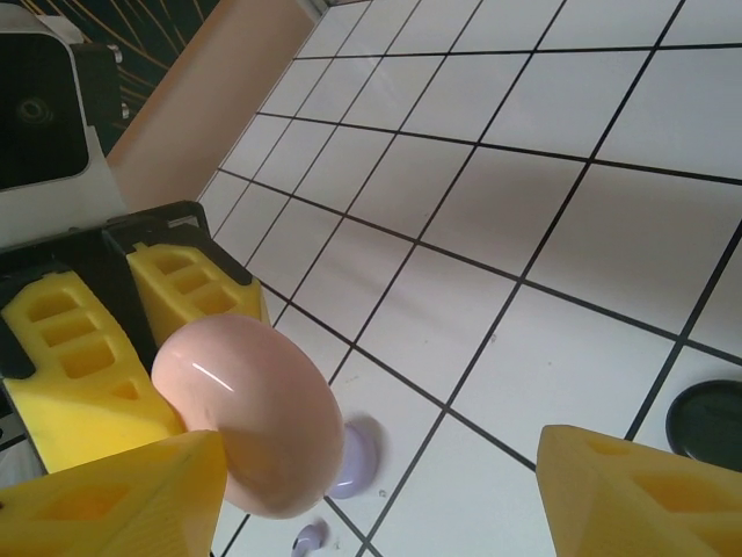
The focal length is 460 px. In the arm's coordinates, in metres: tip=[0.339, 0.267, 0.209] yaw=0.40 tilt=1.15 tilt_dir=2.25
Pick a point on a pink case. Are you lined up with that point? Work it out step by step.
Pink case: pixel (249, 412)
Where the gripper would land if lowered vertically: (590, 535)
Offset right in the image ~ -0.016 m
Offset up in the image ~ 0.005 m
Image right, in the arm's axes = (cos(yaw), sin(yaw)) = (cos(0.40), sin(0.40)) = (0.921, 0.389)
Image up, in the arm's axes = (-sin(yaw), cos(yaw)) = (-0.389, 0.921)
Move = offset right * image right + offset up * image up = -0.016 * (0.921, 0.389) + 0.005 * (-0.389, 0.921) = (-0.017, -0.002) m
New position = tip + move = (0.339, 0.267) + (-0.017, -0.002) = (0.322, 0.265) m
Distance to move = sqrt((-0.017)**2 + (-0.002)**2) = 0.017 m
Lined up (within 0.02 m)? 0.017 < 0.02, so yes
